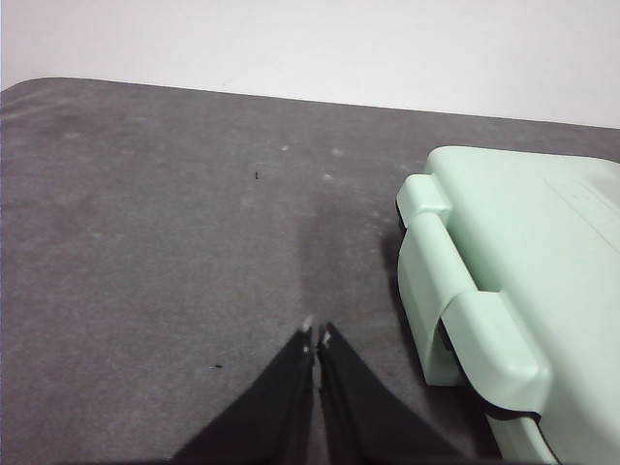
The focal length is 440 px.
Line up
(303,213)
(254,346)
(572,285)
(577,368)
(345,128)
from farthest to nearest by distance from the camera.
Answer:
(345,128)
(303,213)
(254,346)
(572,285)
(577,368)

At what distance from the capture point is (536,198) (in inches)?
10.92

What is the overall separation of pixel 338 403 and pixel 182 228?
1.006 feet

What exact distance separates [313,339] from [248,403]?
0.095 ft

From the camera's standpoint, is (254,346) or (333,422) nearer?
(333,422)

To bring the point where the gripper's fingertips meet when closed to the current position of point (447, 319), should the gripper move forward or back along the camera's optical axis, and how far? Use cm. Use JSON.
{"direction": "forward", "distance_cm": 7.9}

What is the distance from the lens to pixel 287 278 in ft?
1.06

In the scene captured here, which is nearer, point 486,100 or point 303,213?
point 303,213

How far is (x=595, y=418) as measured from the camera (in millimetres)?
153

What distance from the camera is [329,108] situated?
0.67 meters

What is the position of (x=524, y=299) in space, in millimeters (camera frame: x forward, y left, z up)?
(198, -93, -30)

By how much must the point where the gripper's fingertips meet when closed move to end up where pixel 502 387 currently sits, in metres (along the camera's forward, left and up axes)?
(0.041, -0.073, -0.034)

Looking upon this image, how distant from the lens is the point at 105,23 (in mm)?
629

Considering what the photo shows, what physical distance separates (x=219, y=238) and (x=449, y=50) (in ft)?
1.66

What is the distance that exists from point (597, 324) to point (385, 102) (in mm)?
580

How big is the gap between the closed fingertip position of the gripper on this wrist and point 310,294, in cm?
18.0

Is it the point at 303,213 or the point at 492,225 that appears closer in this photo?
the point at 492,225

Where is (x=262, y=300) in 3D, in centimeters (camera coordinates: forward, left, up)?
(30.2, 3.8, -4.7)

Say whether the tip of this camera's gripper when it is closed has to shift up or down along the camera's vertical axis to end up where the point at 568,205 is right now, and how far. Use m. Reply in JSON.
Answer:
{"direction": "up", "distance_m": 0.044}

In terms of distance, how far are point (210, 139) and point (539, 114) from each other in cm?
54.0

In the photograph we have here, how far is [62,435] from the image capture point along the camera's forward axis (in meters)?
0.21

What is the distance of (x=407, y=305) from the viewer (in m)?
0.28

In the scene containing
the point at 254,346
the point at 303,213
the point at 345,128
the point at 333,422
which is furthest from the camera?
the point at 345,128

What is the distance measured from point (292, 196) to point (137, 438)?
0.26 m

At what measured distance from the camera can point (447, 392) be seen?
0.25 m

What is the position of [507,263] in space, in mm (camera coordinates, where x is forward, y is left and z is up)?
(219, -94, -15)

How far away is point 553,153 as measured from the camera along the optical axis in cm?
60.4
